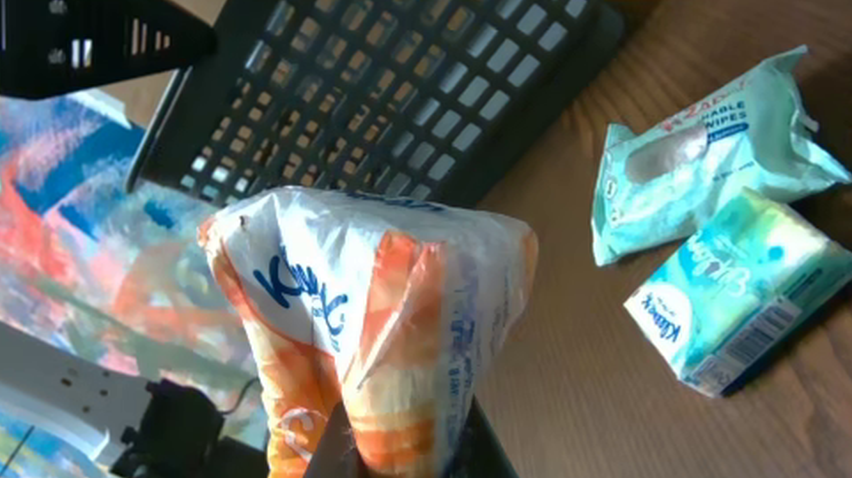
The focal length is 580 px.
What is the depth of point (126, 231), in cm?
105.7
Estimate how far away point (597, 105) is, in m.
0.440
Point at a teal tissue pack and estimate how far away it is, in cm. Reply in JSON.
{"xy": [755, 271], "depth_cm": 21.6}
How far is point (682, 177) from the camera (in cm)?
27.1
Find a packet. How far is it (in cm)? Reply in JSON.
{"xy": [732, 146], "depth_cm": 25.1}
